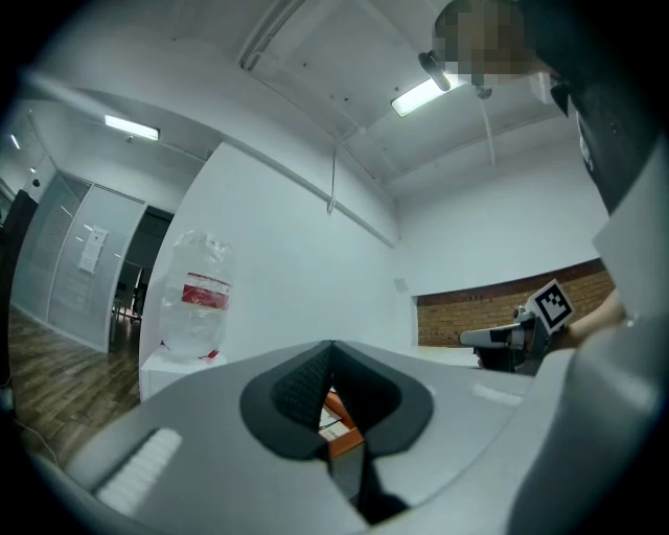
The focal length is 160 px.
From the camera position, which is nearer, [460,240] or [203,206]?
[203,206]

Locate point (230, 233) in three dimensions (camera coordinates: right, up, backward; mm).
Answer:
(-525, 168, -738)

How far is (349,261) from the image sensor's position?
136.4cm

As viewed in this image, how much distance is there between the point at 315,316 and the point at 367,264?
30.74 inches

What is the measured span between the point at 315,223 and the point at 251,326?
821 mm

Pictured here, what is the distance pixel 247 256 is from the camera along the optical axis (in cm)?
78.5

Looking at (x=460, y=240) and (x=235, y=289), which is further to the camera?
(x=460, y=240)

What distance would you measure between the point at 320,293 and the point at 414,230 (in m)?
1.64

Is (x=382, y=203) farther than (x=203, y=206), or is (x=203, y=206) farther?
(x=382, y=203)

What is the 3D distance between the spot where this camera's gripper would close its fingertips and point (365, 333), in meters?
1.37

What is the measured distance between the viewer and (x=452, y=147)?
1.40m

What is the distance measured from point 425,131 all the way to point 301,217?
1.81 m

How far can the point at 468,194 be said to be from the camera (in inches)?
58.52

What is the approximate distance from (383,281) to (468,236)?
112.0 cm

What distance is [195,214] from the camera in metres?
0.62

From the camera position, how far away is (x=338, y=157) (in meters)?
1.52

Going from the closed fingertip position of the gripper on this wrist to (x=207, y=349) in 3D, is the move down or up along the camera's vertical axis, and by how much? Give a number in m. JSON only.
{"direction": "down", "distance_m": 0.209}

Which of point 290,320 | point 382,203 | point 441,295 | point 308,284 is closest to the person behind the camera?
point 290,320

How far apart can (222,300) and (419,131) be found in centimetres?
236.2

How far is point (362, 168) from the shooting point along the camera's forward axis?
1825 millimetres

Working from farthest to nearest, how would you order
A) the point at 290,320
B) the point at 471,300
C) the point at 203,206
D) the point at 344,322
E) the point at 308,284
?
the point at 471,300, the point at 344,322, the point at 308,284, the point at 290,320, the point at 203,206

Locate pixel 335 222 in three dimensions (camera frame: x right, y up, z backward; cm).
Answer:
(3.1, 37.5, -132.9)

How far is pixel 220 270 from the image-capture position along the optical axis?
1.483 feet

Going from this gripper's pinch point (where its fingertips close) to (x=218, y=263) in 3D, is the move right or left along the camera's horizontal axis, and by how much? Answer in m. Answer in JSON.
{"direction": "left", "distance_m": 0.370}

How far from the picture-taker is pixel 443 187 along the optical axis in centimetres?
175.1

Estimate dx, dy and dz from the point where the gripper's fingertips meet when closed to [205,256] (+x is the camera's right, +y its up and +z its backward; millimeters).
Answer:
(-397, 82, -305)

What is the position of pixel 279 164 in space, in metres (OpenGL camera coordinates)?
(-0.369, 0.723, -0.990)
